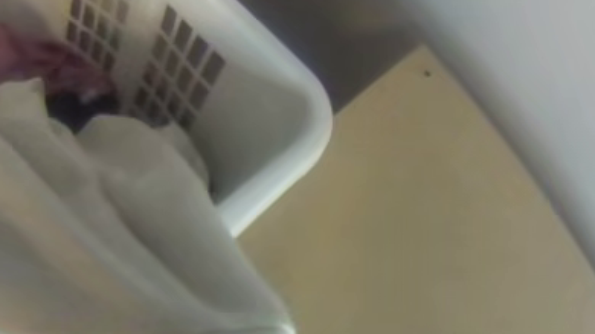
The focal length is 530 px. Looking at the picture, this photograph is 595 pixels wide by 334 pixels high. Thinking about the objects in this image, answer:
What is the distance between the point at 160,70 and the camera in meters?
0.485

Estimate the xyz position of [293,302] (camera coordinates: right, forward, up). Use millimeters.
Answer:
(-2, 336, -88)

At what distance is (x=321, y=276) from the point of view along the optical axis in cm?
35.2

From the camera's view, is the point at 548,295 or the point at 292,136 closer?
the point at 292,136

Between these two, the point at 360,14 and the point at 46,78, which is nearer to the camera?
the point at 46,78

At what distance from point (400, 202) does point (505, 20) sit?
265 millimetres

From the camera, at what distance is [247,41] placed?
39.8cm

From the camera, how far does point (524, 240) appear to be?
1.494 ft

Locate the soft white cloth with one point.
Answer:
(67,244)

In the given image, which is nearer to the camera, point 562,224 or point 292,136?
point 292,136

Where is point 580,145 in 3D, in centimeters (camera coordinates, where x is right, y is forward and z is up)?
(32.0, 53.7, 3.4)

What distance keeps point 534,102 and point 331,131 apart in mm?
300

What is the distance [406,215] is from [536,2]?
0.915 ft

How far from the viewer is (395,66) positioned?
1.517 feet

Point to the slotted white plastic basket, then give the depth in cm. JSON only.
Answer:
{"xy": [287, 121], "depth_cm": 39.6}

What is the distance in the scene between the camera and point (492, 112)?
23.65 inches

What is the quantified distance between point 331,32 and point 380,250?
40.2 cm

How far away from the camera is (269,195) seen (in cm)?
34.4

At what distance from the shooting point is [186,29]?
430mm
